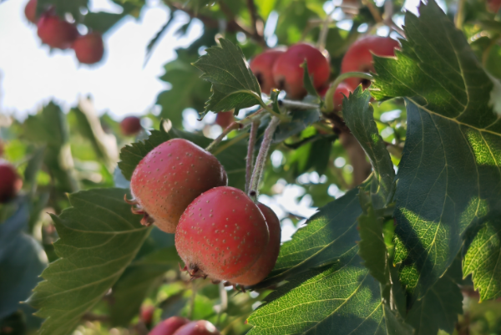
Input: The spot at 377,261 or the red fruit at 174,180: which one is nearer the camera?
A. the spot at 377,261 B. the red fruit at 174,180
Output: A.
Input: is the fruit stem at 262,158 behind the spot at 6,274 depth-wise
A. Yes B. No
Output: B.
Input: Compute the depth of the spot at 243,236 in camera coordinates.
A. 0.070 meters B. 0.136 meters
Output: B.
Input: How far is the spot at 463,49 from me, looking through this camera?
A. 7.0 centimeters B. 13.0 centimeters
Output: B.
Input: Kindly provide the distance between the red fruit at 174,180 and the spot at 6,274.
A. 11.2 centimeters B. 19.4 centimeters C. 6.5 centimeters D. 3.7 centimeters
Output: A.
